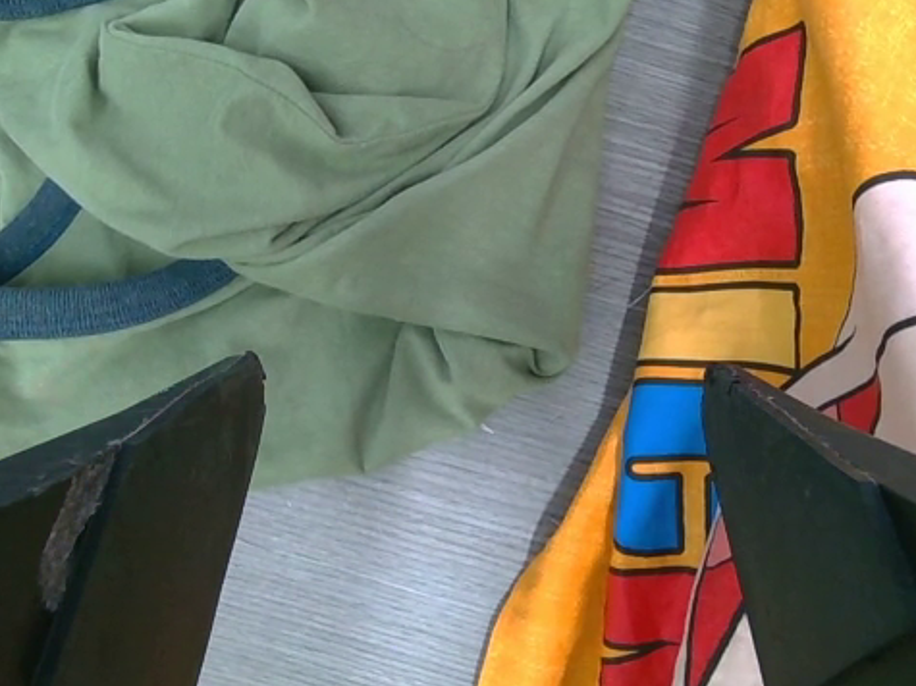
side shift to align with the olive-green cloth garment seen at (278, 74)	6 centimeters left.
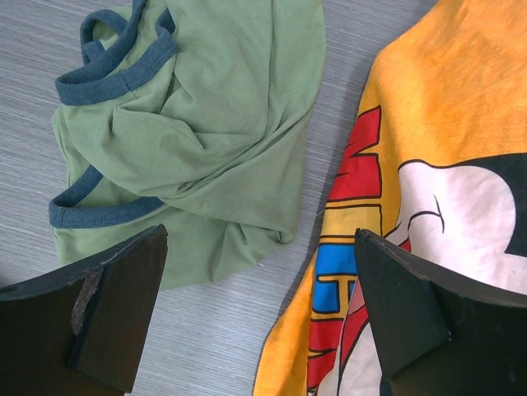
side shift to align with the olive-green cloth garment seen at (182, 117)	6 centimeters left.
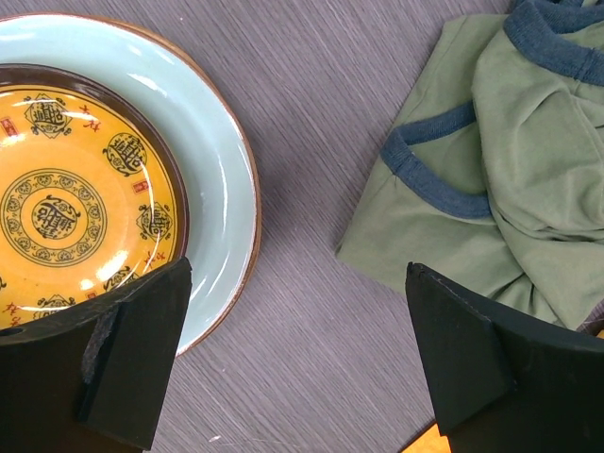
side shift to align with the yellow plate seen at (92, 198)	11 centimeters left.
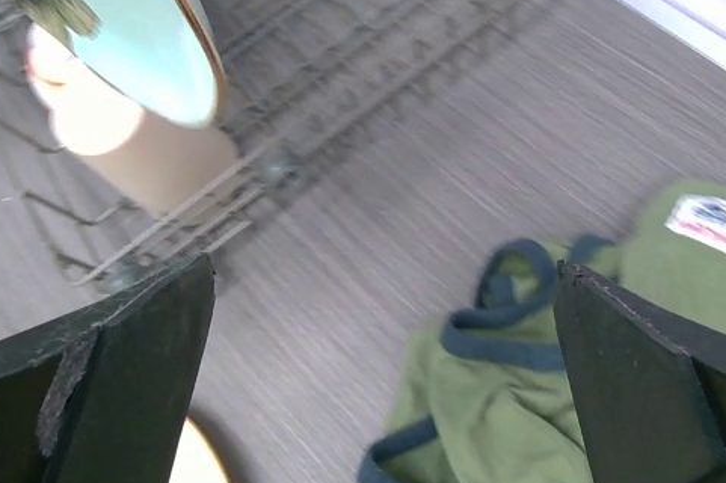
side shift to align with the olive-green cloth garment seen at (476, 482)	5 centimeters right.
